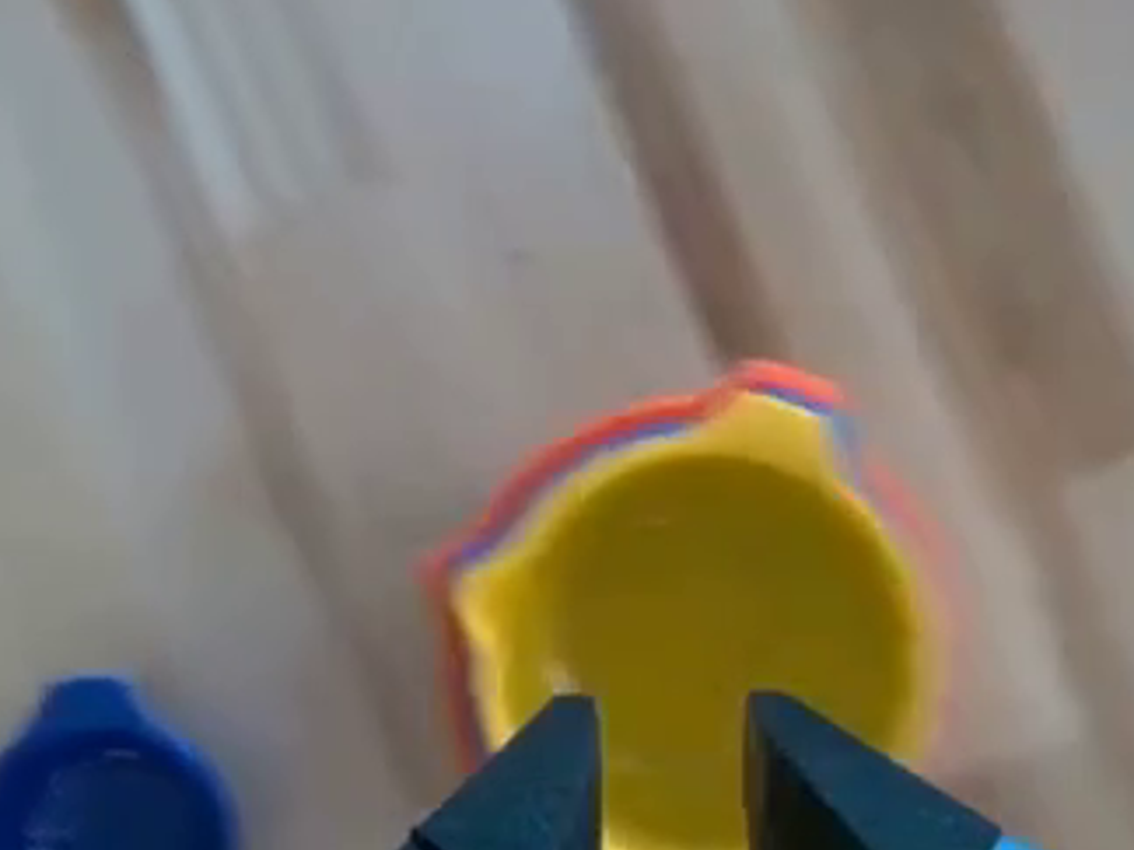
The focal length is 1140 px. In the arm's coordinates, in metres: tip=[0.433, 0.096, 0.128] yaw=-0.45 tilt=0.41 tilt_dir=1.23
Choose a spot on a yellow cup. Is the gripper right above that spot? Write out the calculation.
Yellow cup: at (701, 627)
Going straight down, the gripper lands at: (661, 678)
Gap right in the picture ≈ 0.008 m
Gap up in the picture ≈ 0.009 m
Picture right, in the arm's axes = (cos(yaw), sin(yaw)) = (cos(-0.45), sin(-0.45)) = (0.900, -0.435)
Picture up, in the arm's axes = (-sin(yaw), cos(yaw)) = (0.435, 0.900)
Move = gap right × picture right + gap up × picture up = 0.008 × (0.900, -0.435) + 0.009 × (0.435, 0.900) = (0.011, 0.005) m
Target = tip + move = (0.433, 0.096) + (0.011, 0.005) = (0.444, 0.101) m
Length of the move = √(0.011² + 0.005²) = 0.012 m
Lined up (within 0.02 m)? 0.012 < 0.02, so yes
